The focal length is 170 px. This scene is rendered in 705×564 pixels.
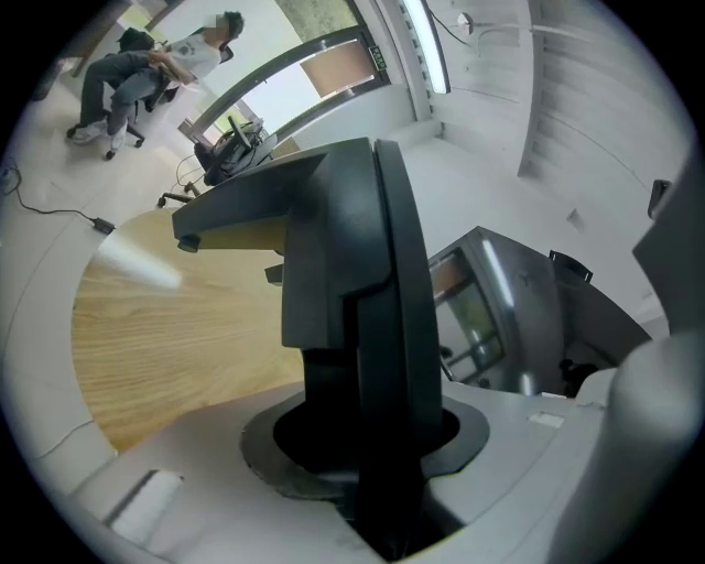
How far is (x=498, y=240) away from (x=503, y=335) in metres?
0.521

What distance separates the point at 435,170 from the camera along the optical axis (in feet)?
4.612

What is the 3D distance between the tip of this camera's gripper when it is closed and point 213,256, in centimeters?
33.9

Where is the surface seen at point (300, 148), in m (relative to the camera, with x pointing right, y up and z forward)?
(-0.630, 1.566, 1.567)

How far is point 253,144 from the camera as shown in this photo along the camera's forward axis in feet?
2.431

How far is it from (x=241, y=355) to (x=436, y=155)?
2273 millimetres

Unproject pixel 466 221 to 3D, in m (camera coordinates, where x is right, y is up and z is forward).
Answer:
(0.863, 0.470, 1.099)

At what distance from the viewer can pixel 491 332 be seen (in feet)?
1.634

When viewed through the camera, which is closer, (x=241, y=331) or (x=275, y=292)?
(x=241, y=331)

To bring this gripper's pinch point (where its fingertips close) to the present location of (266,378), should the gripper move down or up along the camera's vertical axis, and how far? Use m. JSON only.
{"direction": "down", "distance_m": 0.104}

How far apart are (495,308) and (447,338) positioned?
22.7 cm

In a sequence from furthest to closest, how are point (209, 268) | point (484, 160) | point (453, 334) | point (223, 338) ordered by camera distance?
point (484, 160)
point (453, 334)
point (209, 268)
point (223, 338)

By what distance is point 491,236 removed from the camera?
73.9 centimetres

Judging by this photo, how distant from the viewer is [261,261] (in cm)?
41.4

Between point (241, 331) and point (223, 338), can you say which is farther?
point (241, 331)

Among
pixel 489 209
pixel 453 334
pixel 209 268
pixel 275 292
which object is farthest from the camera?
pixel 489 209

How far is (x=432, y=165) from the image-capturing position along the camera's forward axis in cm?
144.7

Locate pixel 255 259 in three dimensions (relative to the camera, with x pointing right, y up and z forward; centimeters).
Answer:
(-25.8, 6.1, 39.1)

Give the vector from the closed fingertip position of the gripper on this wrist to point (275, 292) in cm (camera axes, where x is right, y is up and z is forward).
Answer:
(-20.8, 2.9, 29.0)

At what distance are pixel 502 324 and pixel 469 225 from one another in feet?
2.943

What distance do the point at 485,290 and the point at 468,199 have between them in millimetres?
996

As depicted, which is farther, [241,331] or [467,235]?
[467,235]

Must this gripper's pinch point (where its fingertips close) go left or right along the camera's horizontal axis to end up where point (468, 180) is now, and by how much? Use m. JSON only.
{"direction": "right", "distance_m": 1.053}

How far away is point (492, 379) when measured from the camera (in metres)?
0.402

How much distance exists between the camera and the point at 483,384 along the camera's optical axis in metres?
0.411

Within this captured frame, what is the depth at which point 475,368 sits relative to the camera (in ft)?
1.508

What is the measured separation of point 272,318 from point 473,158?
2.224 metres
